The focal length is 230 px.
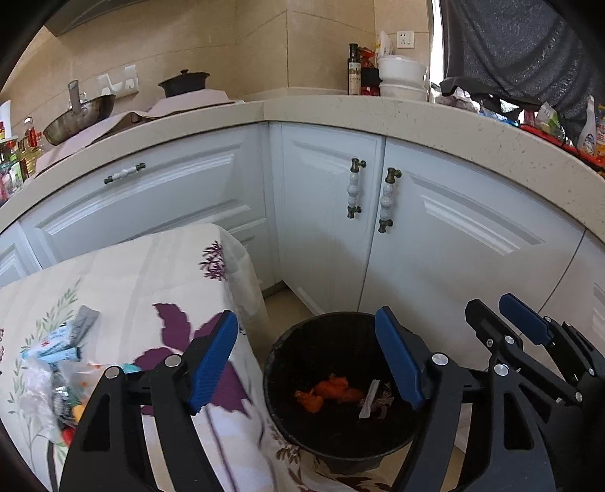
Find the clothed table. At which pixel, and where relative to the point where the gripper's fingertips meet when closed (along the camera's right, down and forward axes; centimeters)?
[124, 273], offset (-23.9, -1.0, 10.6)

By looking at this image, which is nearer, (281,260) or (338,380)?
(338,380)

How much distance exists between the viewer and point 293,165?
0.576 m

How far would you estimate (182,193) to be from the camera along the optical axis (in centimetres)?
54.7

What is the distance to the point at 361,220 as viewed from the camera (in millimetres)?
452

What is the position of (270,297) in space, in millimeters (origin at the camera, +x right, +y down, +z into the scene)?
(-154, 187, 978)

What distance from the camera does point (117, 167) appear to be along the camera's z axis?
1.291ft

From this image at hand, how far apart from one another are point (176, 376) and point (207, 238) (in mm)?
260

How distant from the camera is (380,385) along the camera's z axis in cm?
40.2

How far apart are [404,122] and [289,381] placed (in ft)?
1.512

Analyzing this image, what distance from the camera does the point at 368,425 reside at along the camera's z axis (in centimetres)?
33.7

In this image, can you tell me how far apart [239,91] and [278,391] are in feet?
3.913

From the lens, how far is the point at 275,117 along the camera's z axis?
518 millimetres

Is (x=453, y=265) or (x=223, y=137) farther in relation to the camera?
(x=223, y=137)

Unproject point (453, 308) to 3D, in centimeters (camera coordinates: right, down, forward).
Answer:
(25.4, 9.4, 33.3)

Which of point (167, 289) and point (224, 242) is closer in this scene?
point (167, 289)

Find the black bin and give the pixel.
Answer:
(287, 416)

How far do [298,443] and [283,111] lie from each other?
0.638 metres

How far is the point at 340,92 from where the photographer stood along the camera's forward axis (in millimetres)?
718
